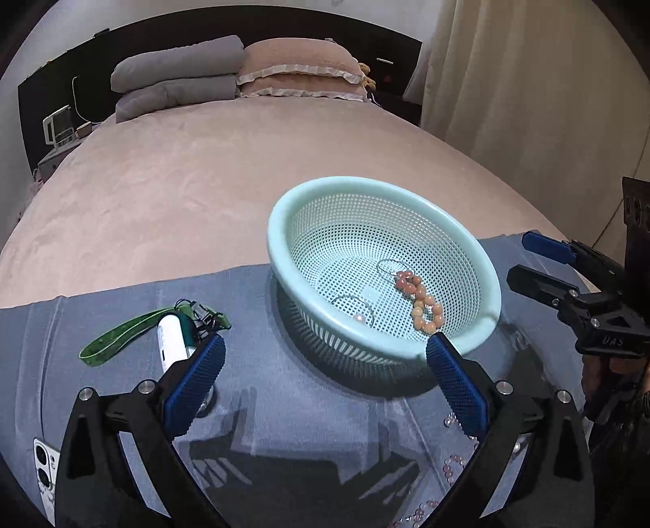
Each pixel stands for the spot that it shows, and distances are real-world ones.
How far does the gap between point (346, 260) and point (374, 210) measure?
0.068 m

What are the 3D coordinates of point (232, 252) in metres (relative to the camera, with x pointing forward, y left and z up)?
(0.259, 0.100, 0.012)

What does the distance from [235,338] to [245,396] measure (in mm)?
52

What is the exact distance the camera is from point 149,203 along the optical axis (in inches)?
11.96

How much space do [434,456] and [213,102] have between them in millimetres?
1238

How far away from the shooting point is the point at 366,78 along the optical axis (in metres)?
1.312

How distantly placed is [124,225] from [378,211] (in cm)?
34.5

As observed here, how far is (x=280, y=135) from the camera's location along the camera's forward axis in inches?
21.36

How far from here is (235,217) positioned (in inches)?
11.82

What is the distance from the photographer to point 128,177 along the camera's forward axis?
0.355 m

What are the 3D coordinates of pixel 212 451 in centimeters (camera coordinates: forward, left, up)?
(12.9, 8.1, -13.7)

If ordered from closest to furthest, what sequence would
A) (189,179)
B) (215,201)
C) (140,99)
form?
1. (215,201)
2. (189,179)
3. (140,99)

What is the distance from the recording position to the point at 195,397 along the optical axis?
0.074m

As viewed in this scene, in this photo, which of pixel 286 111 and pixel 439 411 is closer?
pixel 439 411

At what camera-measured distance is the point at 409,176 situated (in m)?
0.476

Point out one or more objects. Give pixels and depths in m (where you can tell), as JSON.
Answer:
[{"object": "thin silver hoop", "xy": [389, 266]}, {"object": "mint green mesh basket", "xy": [483, 284]}, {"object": "orange bead bracelet", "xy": [420, 298]}, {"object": "pearl hoop earring", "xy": [358, 314]}, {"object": "blue-grey cloth", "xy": [284, 406], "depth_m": 0.165}, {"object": "green strap", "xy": [125, 333], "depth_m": 0.164}]

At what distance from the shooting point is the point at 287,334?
20.7 centimetres

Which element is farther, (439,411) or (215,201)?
(215,201)
